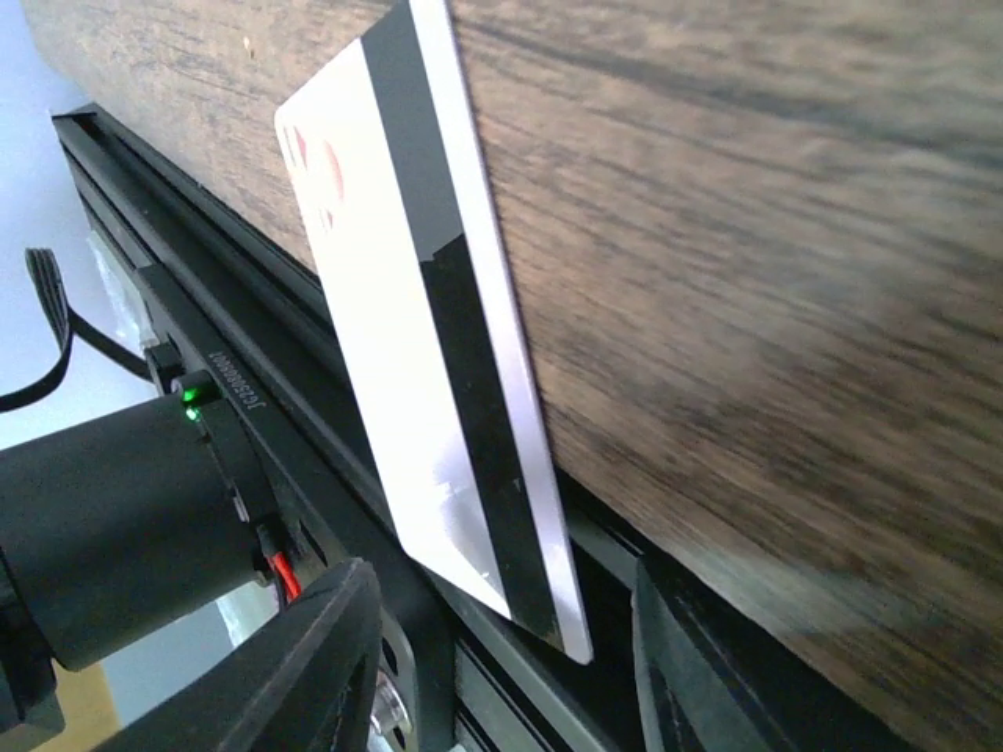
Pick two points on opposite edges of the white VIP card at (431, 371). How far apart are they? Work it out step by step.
Actual span ≈ 8.7 cm
Edge pixels: (355, 41), (486, 604)
Span in pixels = √((486 − 355)² + (604 − 41)²) = 578 px
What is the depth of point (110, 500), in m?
0.152
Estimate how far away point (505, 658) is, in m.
0.107
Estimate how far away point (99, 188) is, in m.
0.325
